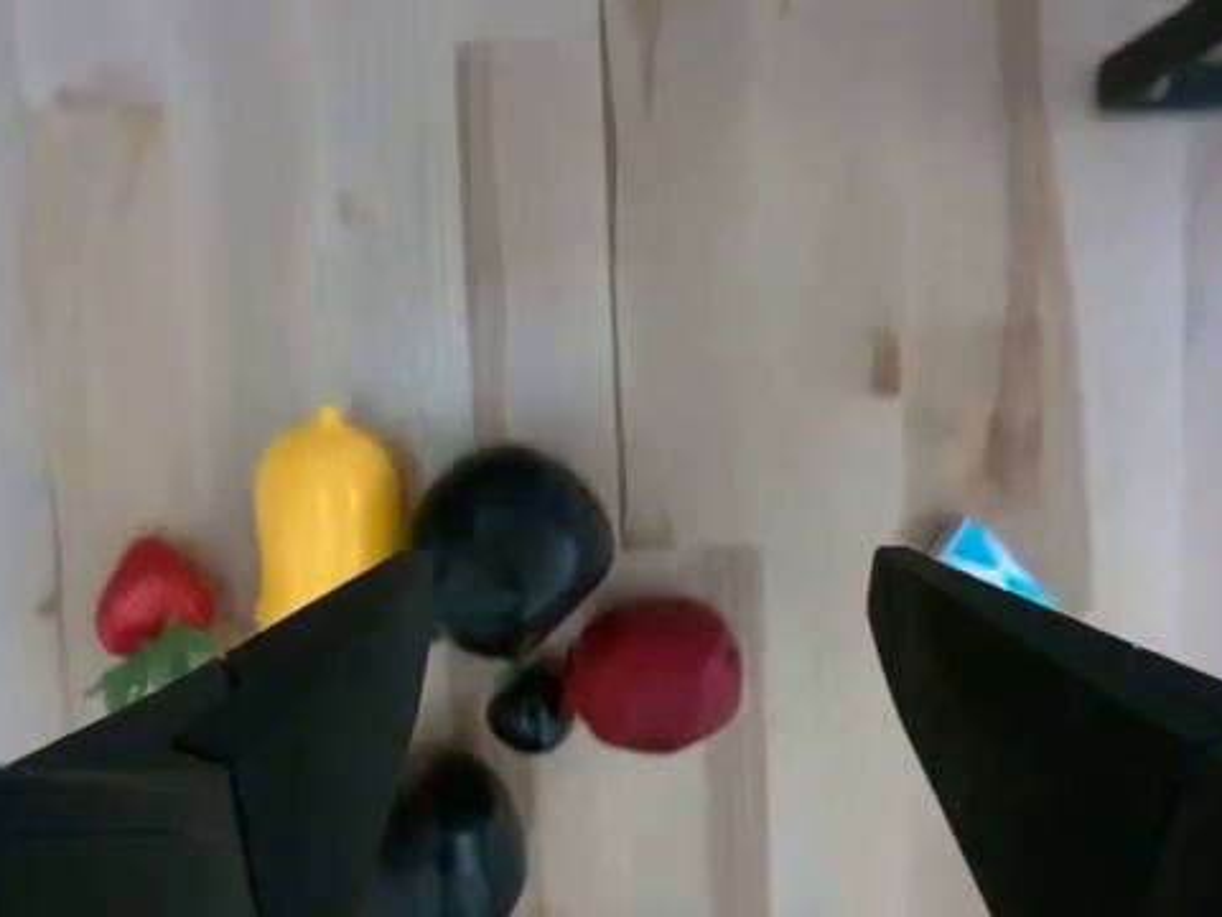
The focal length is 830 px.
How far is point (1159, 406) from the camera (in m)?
0.253
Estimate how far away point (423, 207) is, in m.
0.248
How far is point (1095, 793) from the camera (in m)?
0.068
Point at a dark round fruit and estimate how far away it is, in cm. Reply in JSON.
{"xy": [512, 526], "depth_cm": 20.5}
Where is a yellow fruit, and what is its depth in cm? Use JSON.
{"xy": [327, 475], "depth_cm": 22.6}
